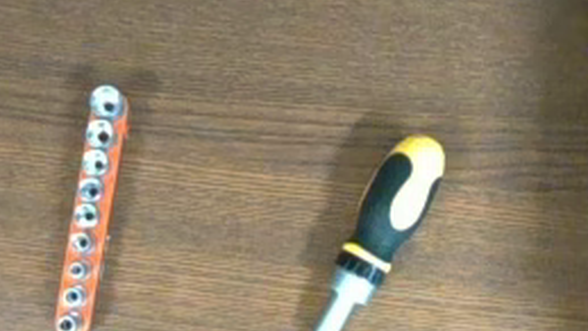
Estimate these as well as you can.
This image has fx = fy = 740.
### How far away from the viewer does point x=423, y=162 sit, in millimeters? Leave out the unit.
348

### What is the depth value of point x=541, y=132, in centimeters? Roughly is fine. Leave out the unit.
39

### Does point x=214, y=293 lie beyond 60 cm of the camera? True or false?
false

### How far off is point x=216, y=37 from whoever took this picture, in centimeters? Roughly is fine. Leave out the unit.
38

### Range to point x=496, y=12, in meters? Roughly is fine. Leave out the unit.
0.40

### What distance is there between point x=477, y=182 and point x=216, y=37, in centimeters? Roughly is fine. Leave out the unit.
15

